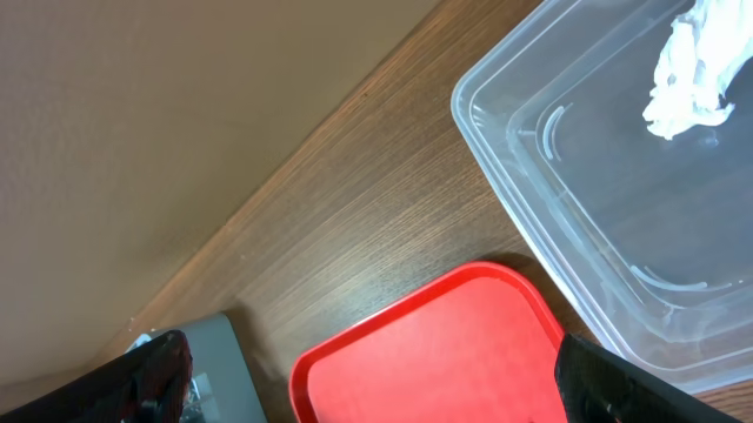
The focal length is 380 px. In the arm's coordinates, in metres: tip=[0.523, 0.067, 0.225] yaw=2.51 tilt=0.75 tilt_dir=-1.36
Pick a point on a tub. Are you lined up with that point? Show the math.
Tub: pixel (553, 176)
Going straight down, the gripper lands at: (550, 270)
Offset right in the image ≈ 0.004 m
Offset up in the image ≈ 0.070 m
Image right, in the arm's axes = (cos(yaw), sin(yaw)) = (cos(2.51), sin(2.51)) = (-0.807, 0.590)
Image up, in the arm's axes = (-sin(yaw), cos(yaw)) = (-0.590, -0.807)
Move = offset right * image right + offset up * image up = 0.004 * (-0.807, 0.590) + 0.070 * (-0.590, -0.807) = (-0.045, -0.054) m
Goal = tip + move = (0.523, 0.067) + (-0.045, -0.054) = (0.478, 0.013) m
Length of the move = sqrt((-0.045)^2 + (-0.054)^2) = 0.070 m
Lined up (within 0.02 m)? 0.070 >= 0.02, so no
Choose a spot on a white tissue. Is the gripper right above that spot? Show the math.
White tissue: pixel (688, 65)
Going straight down, the gripper lands at: (550, 270)
Offset right in the image ≈ 0.080 m
Offset up in the image ≈ 0.123 m
Image right, in the arm's axes = (cos(yaw), sin(yaw)) = (cos(2.51), sin(2.51)) = (-0.807, 0.590)
Image up, in the arm's axes = (-sin(yaw), cos(yaw)) = (-0.590, -0.807)
Move = offset right * image right + offset up * image up = 0.080 * (-0.807, 0.590) + 0.123 * (-0.590, -0.807) = (-0.137, -0.052) m
Goal = tip + move = (0.523, 0.067) + (-0.137, -0.052) = (0.386, 0.015) m
Length of the move = sqrt((-0.137)^2 + (-0.052)^2) = 0.147 m
Lined up (within 0.02 m)? 0.147 >= 0.02, so no
